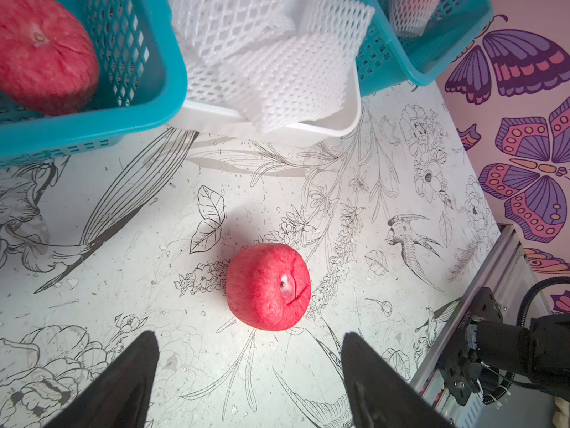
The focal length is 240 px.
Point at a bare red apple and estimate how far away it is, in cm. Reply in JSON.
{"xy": [267, 285], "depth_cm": 18.4}
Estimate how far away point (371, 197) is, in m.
0.36
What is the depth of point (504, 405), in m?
0.41
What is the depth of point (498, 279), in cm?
47.6
